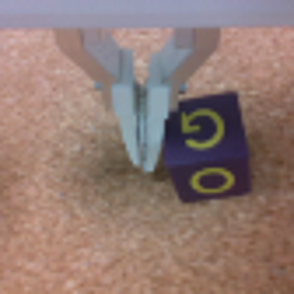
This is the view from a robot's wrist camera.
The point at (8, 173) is 0.000 m above the table.
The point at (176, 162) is 0.037 m above the table.
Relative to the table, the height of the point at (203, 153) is 0.038 m.
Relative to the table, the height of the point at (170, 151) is 0.038 m.
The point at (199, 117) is 0.039 m above the table.
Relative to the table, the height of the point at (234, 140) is 0.038 m.
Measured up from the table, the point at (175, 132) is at 0.039 m.
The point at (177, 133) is 0.039 m above the table.
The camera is 0.161 m above the table.
